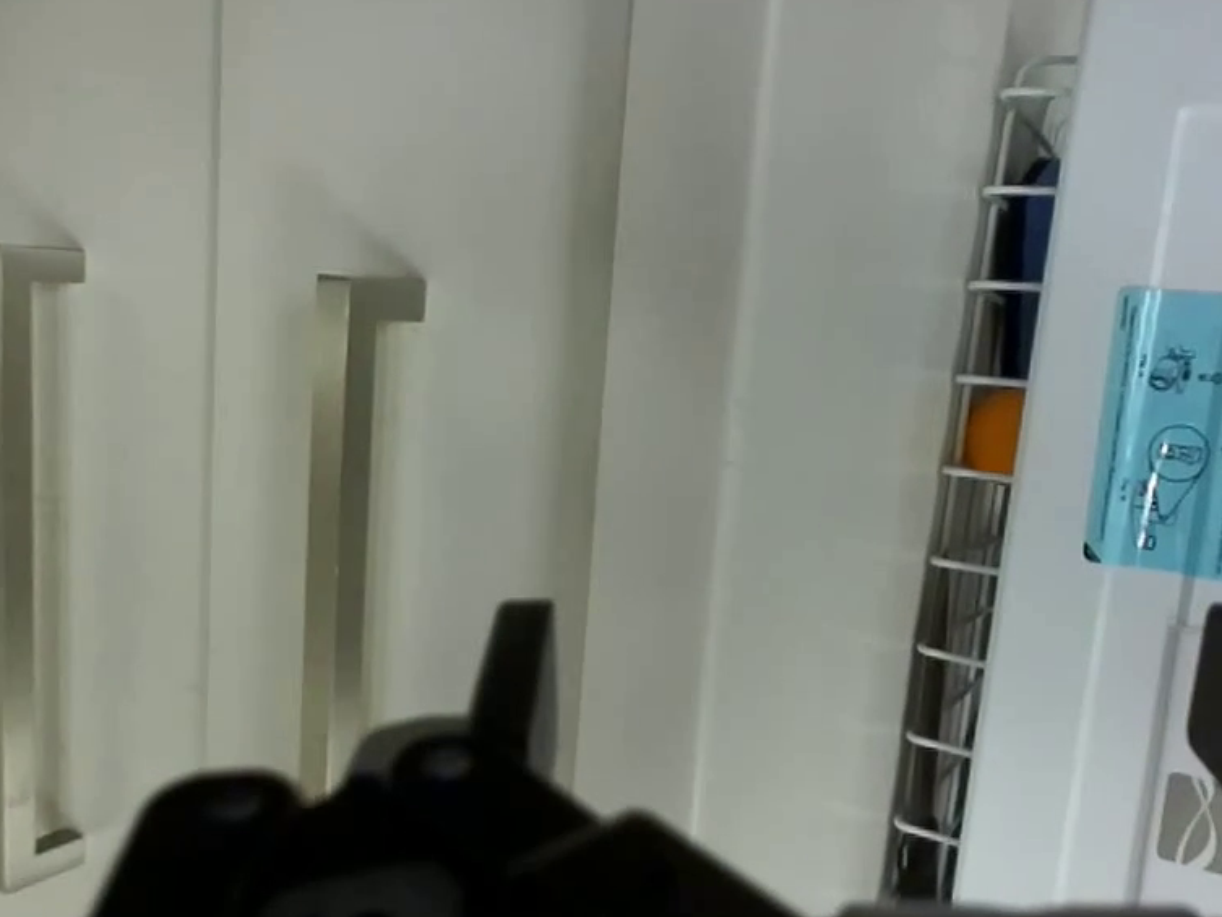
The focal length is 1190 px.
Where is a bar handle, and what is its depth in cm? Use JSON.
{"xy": [36, 844], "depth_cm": 45.3}
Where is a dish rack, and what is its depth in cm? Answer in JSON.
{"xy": [959, 585], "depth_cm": 48.7}
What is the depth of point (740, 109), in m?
0.27
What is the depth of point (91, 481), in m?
0.43
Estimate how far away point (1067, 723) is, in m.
0.42
